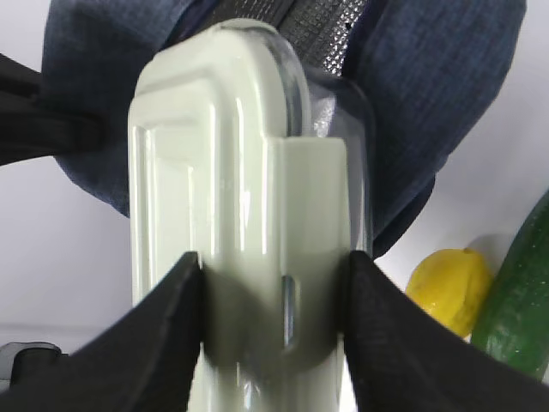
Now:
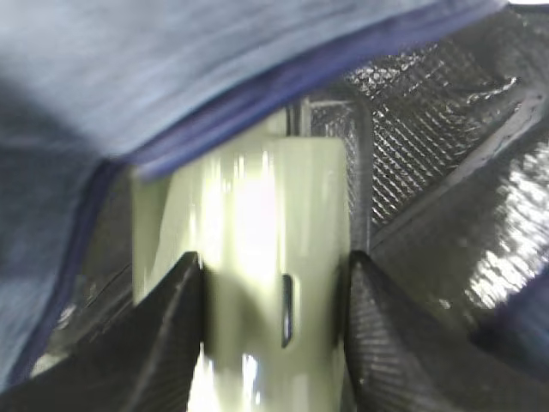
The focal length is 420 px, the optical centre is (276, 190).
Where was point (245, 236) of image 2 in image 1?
moved
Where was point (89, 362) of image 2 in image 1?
on the gripper
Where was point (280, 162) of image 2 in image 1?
moved
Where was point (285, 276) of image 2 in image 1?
moved
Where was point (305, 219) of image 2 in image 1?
moved
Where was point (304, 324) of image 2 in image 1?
moved
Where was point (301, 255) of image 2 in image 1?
moved
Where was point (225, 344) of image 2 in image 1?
moved
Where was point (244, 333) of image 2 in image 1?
moved
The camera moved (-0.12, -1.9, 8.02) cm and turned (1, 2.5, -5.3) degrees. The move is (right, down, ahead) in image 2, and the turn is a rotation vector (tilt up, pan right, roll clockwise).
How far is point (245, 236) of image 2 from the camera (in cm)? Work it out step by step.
In image 1: it moved, so can't triangulate
Depth ≈ 9.0 cm
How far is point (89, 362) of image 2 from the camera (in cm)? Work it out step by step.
In image 1: it moves with the camera, so can't triangulate
Depth ≈ 6.8 cm
